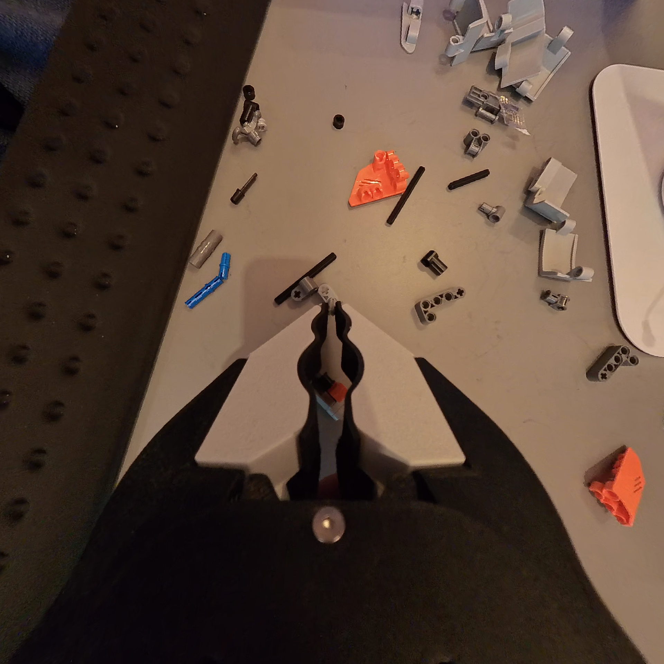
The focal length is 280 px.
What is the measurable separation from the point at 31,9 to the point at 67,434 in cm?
22.9

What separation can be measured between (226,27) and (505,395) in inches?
11.18

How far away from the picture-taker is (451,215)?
0.189 metres

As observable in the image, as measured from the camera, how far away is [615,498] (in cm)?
15.9

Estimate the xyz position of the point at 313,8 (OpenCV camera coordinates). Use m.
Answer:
(-0.013, -0.231, 0.199)

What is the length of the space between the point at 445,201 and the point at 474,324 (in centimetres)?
8.6

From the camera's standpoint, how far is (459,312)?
0.180 m

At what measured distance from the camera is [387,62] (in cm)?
19.9

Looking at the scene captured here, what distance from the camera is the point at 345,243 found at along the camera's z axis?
0.178 metres

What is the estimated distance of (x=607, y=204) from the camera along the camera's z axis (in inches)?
7.82

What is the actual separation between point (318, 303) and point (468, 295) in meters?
0.098

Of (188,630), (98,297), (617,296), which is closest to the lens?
(188,630)

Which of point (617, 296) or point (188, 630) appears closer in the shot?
point (188, 630)

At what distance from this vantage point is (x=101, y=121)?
0.150 m

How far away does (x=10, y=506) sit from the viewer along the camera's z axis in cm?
12.3

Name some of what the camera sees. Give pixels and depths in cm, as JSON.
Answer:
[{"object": "grey sleeve", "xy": [306, 286], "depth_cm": 16.3}, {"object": "white tray", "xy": [628, 201], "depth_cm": 20.1}, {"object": "black studded mat", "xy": [90, 180], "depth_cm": 14.5}, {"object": "small light grey connector", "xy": [326, 293], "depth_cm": 17.0}, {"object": "grey table", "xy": [359, 90], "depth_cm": 19.4}]

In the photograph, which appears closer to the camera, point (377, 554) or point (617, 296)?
point (377, 554)

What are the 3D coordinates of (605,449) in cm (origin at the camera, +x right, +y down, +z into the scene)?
(17.3, 7.4, 17.7)
